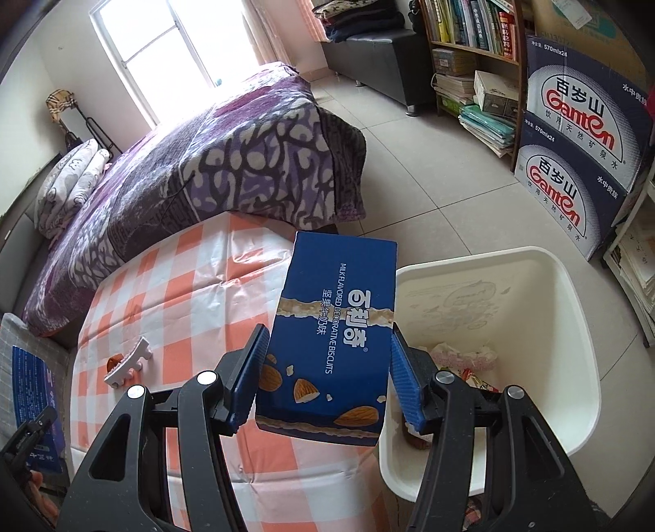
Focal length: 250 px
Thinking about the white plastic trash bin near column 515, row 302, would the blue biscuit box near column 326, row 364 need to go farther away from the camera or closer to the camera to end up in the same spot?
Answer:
farther
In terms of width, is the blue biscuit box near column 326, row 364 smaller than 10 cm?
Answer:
Yep
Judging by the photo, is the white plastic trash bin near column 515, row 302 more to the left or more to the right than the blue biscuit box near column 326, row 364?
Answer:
right
